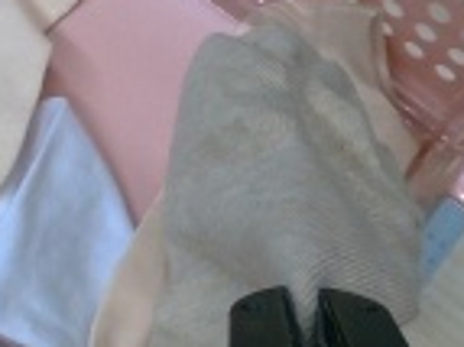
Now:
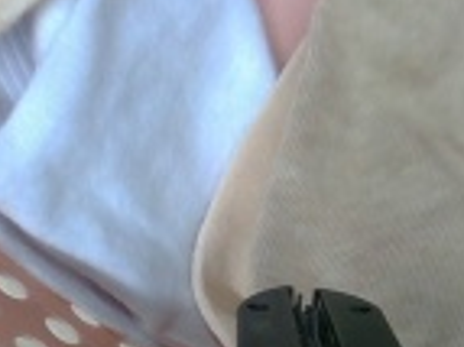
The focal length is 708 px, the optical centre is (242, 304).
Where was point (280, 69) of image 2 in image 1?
[137, 224]
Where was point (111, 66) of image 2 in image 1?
[34, 231]
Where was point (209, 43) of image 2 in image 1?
[92, 215]
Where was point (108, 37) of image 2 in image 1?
[32, 215]
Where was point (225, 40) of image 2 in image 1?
[102, 212]
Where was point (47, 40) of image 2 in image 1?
out of view
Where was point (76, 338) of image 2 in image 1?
out of view
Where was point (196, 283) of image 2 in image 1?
out of view
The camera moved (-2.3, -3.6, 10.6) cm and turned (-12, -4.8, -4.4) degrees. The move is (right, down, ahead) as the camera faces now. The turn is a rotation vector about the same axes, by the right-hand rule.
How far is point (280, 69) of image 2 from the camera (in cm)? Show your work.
Same point in image 1: (137, 224)
Lens distortion: small
Corrected for the turn = (137, 224) rotated by (12, 4.8, 4.4) degrees = (206, 63)
Parallax in x = 206 - 280 = -74 px
Pixels from centre = 206 - 242 = -36 px
Depth = (focal length · move right - pixels from centre · move ahead) / parallax = (708 · (-2.3) - (-36) · 10.6) / (-74) = (-1628.4 - (-381.6)) / (-74) = -1246.8 / (-74) = 16.8 cm
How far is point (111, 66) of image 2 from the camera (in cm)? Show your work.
Same point in image 1: (34, 231)
Lens distortion: small
Corrected for the turn = (34, 231) rotated by (12, 4.8, 4.4) degrees = (101, 65)
Parallax in x = 101 - 111 = -10 px
Pixels from centre = 101 - 242 = -141 px
Depth = (focal length · move right - pixels from centre · move ahead) / parallax = (708 · (-2.3) - (-141) · 10.6) / (-10) = (-1628.4 - (-1494.6)) / (-10) = -133.8 / (-10) = 13.4 cm
